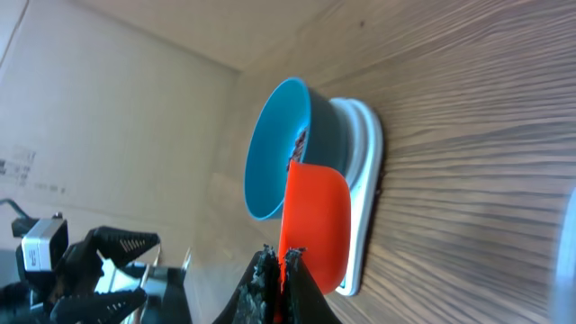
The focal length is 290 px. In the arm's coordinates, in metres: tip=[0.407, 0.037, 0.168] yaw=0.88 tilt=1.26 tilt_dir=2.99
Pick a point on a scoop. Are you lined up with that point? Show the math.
Scoop: pixel (314, 224)
Spot straight below the gripper: (539, 299)
Error right in the image ~ -0.007 m
Error up in the image ~ 0.020 m
Image right, in the arm's axes = (cos(yaw), sin(yaw)) = (cos(0.88), sin(0.88)) = (0.637, 0.771)
Image up, in the arm's axes = (-sin(yaw), cos(yaw)) = (-0.771, 0.637)
Move = error right * image right + error up * image up = -0.007 * (0.637, 0.771) + 0.020 * (-0.771, 0.637) = (-0.020, 0.007) m
Target = tip + move = (0.407, 0.037) + (-0.020, 0.007) = (0.387, 0.044) m
Distance to move = sqrt((-0.020)**2 + 0.007**2) = 0.021 m
Lined up (within 0.02 m)? 0.021 >= 0.02, so no
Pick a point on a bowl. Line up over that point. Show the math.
Bowl: pixel (269, 154)
Spot straight below the gripper: (539, 299)
Error right in the image ~ -0.231 m
Error up in the image ~ 0.202 m
Image right, in the arm's axes = (cos(yaw), sin(yaw)) = (cos(0.88), sin(0.88)) = (0.637, 0.771)
Image up, in the arm's axes = (-sin(yaw), cos(yaw)) = (-0.771, 0.637)
Move = error right * image right + error up * image up = -0.231 * (0.637, 0.771) + 0.202 * (-0.771, 0.637) = (-0.303, -0.049) m
Target = tip + move = (0.407, 0.037) + (-0.303, -0.049) = (0.104, -0.012) m
Distance to move = sqrt((-0.303)**2 + (-0.049)**2) = 0.307 m
Lined up before the move (within 0.02 m)? 0.307 >= 0.02, so no
